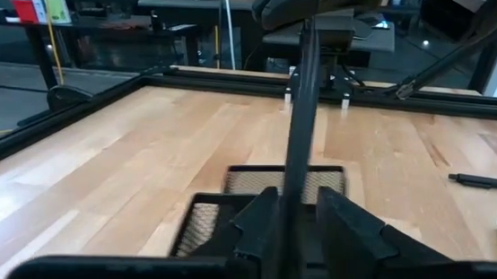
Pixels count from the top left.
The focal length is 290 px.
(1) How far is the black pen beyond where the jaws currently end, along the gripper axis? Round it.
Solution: 0.21 meters
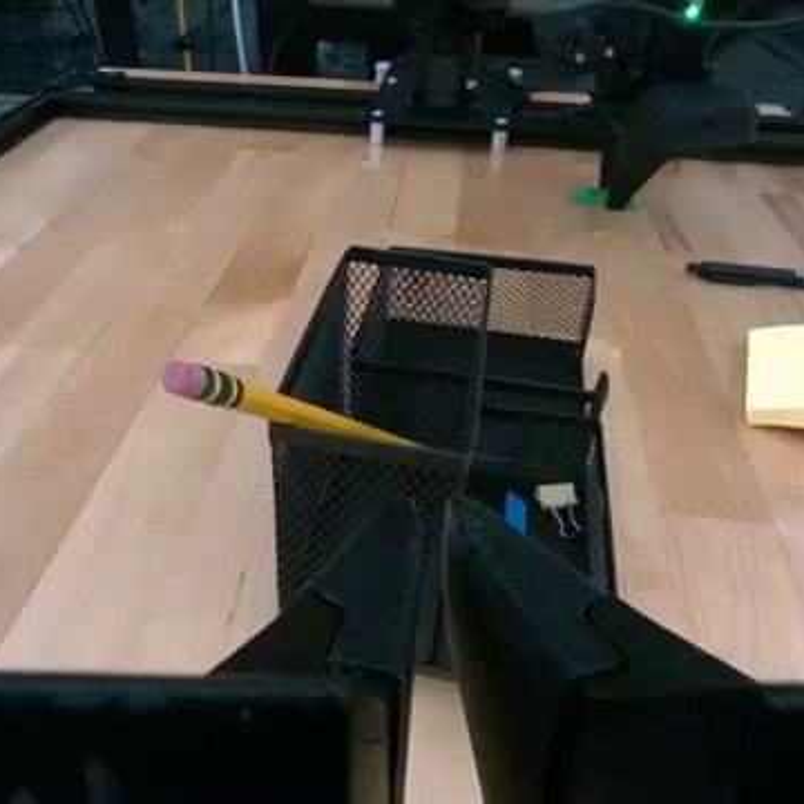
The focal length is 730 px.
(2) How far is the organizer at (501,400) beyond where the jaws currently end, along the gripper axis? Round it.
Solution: 0.18 meters
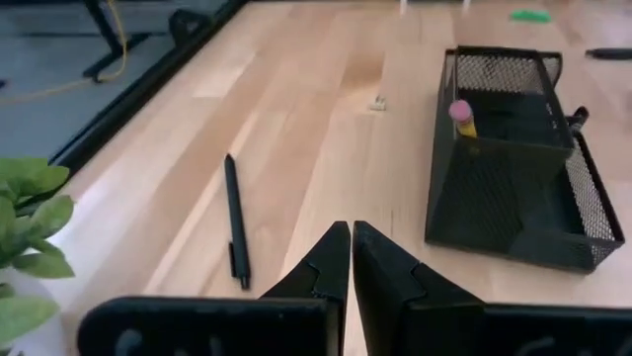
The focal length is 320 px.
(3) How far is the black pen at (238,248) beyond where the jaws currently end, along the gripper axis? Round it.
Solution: 0.11 meters
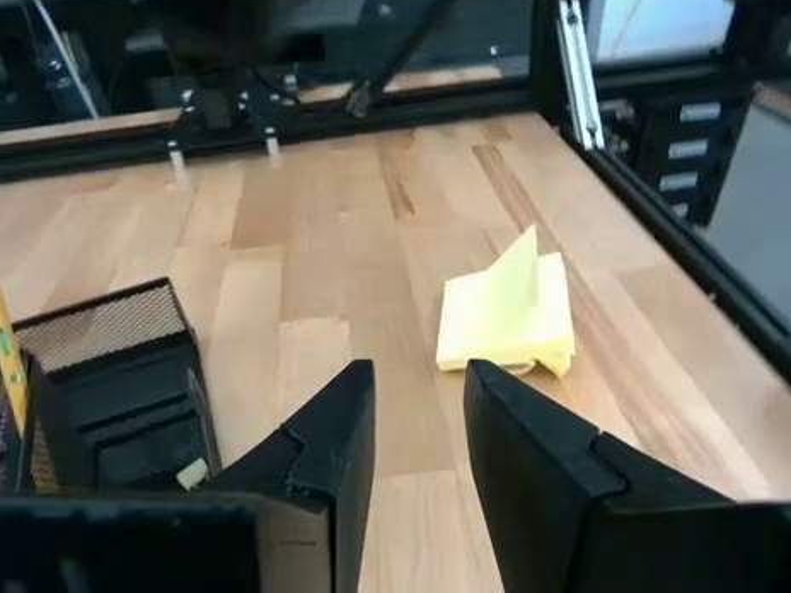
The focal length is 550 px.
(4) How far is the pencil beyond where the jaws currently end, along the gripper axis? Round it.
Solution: 0.10 meters
